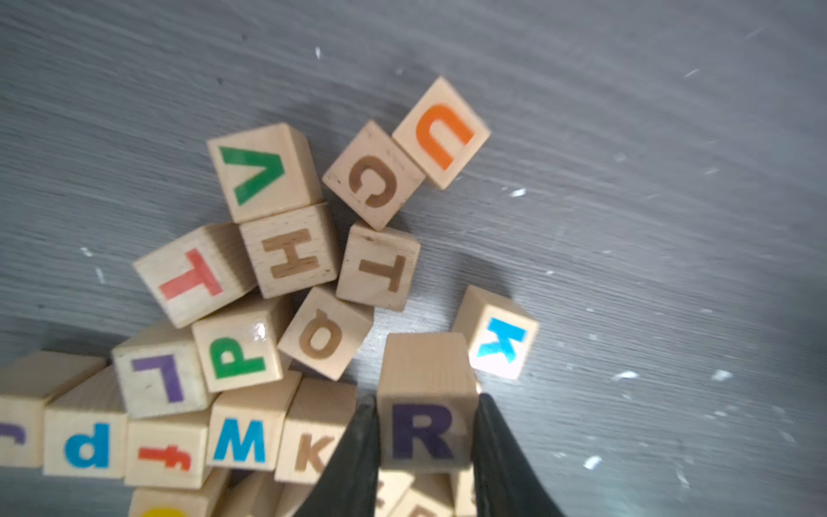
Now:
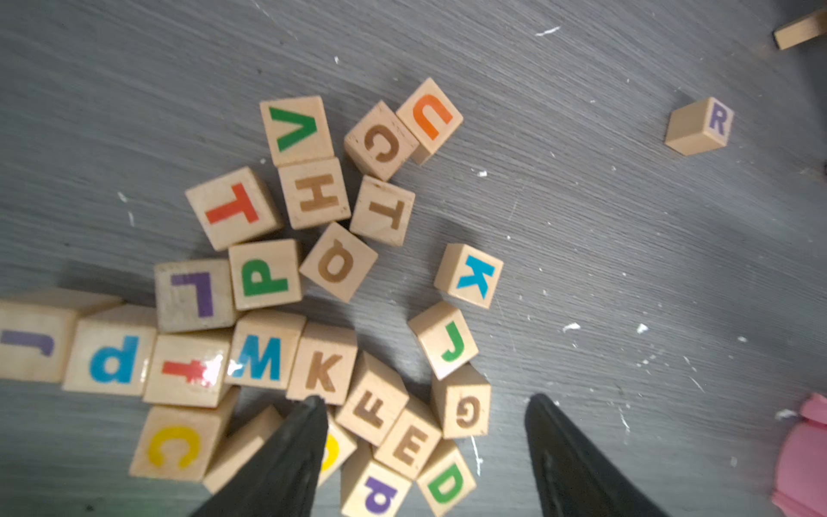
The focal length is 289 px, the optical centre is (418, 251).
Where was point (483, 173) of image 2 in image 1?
[520, 192]
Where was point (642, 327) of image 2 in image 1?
[723, 374]
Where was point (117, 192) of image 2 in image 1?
[80, 247]
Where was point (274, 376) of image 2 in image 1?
[259, 459]
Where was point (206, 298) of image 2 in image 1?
[174, 383]
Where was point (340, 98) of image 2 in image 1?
[326, 107]
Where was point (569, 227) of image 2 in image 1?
[635, 254]
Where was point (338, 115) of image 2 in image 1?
[325, 130]
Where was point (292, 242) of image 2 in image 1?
[266, 314]
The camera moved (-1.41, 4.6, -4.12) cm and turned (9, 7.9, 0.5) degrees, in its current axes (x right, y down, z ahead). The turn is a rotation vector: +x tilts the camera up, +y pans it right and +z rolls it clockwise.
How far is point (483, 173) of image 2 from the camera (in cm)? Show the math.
Same point in image 1: (520, 192)
Lens distortion: small
Corrected for the turn = (520, 192) rotated by (-9, -7.9, -0.5) degrees = (475, 239)
Shift in y = 239 − 173 = 66 px
Pixels from centre = 239 − 251 = -12 px
Depth = (focal length × move down − pixels from centre × move ahead) ÷ shift = (289 × 4.6 − (-12) × (-4.12)) ÷ 66 = (1329.4 − 49.44) ÷ 66 = 1279.96 ÷ 66 = 19.4 cm
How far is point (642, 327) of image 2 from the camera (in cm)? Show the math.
Same point in image 1: (723, 374)
Lens distortion: small
Corrected for the turn = (723, 374) rotated by (-9, -7.9, -0.5) degrees = (669, 409)
Shift in y = 409 − 327 = 82 px
Pixels from centre = 409 − 251 = 158 px
Depth = (focal length × move down − pixels from centre × move ahead) ÷ shift = (289 × 4.6 − 158 × (-4.12)) ÷ 82 = (1329.4 − (-650.96)) ÷ 82 = 1980.36 ÷ 82 = 24.2 cm
